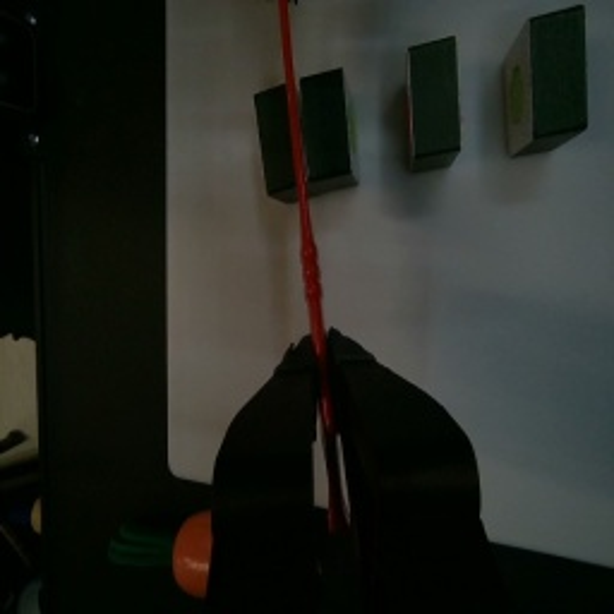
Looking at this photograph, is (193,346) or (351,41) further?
(193,346)

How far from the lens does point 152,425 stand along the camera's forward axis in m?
0.252

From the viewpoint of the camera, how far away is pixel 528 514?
0.662 feet

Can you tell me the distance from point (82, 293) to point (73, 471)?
100mm

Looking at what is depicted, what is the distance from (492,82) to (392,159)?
56mm

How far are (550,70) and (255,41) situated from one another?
0.149 m

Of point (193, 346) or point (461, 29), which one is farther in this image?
point (193, 346)

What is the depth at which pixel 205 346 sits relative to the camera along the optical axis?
0.237m

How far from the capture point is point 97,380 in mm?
260

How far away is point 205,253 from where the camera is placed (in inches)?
9.12

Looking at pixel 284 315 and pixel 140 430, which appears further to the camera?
pixel 140 430

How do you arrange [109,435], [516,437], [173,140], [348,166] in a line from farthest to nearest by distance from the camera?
[109,435], [173,140], [516,437], [348,166]

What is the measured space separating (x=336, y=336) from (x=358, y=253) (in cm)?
8.9

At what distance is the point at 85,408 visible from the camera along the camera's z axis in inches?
10.41

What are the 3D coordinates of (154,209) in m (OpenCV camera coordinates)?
(-0.098, -0.047, 0.238)

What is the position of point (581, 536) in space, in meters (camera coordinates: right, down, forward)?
(0.144, 0.091, 0.197)

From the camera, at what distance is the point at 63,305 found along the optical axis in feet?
0.859

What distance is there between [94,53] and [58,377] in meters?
0.168

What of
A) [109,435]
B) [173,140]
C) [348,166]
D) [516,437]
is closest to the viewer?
[348,166]

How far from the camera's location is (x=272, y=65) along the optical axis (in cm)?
21.2

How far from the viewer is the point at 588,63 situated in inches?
7.02

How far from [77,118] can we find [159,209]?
0.247 feet

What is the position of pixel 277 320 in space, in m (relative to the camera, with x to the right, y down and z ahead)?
(-0.019, 0.006, 0.225)
